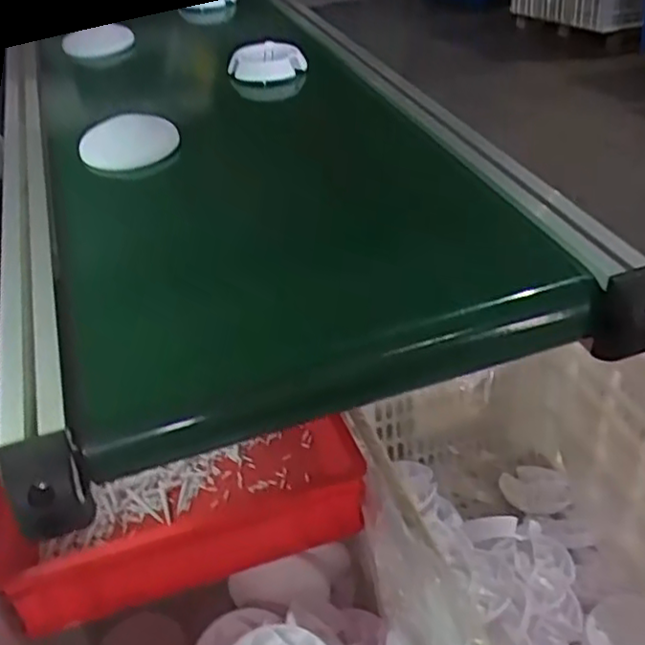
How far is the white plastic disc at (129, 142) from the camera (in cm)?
75.3
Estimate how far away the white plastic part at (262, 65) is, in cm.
91.3
